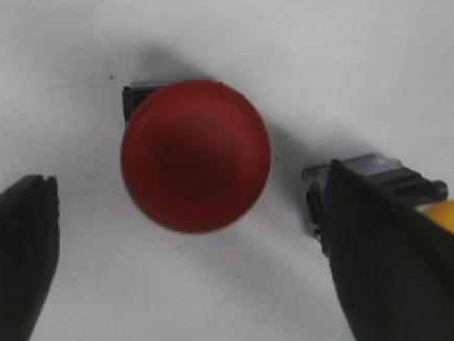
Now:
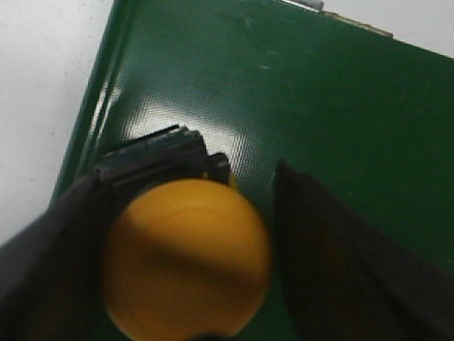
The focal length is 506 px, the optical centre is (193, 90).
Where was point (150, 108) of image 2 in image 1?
out of view
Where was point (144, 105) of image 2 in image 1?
out of view
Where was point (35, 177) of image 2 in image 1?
out of view
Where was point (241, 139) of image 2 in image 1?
out of view
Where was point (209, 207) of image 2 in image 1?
moved
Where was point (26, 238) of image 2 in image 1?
on the gripper
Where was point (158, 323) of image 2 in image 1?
moved
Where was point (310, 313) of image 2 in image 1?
on the gripper
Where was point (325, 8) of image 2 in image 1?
out of view
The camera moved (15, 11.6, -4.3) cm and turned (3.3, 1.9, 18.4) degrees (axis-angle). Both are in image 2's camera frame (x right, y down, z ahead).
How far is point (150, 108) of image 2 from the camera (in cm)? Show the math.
In image 1: out of view, so can't triangulate
Estimated depth ≈ 19.2 cm
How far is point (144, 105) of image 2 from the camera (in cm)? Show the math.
In image 1: out of view, so can't triangulate
Estimated depth ≈ 19.2 cm
